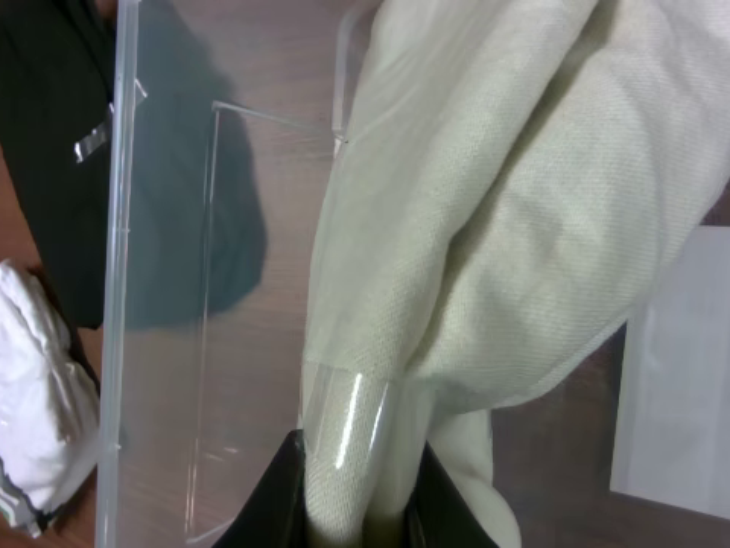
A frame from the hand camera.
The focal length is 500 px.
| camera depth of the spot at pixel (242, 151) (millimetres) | 316 |
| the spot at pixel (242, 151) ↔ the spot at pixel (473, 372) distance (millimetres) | 266 |
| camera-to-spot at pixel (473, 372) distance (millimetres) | 88 |
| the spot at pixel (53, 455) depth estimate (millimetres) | 356 |
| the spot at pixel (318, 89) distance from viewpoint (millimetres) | 293 |
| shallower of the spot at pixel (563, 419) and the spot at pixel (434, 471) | spot at pixel (434, 471) |
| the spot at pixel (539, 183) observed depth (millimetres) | 93 |
